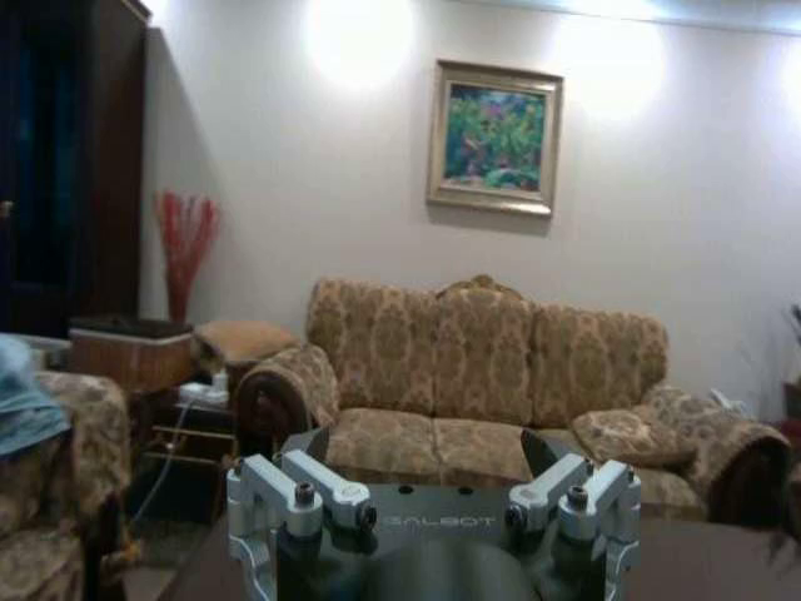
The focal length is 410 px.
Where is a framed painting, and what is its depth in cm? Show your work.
Location: (496, 115)
Endpoints: (432, 133), (557, 144)
Span in the image = √((557 - 432)² + (144 - 133)²) = 125 px
Actual span ≈ 77.6 cm
Depth = focal length · actual span / span in the image = 410 · 77.6 / 125 = 254.5 cm
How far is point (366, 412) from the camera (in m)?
2.11
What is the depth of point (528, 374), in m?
2.26
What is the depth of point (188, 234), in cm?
247.5
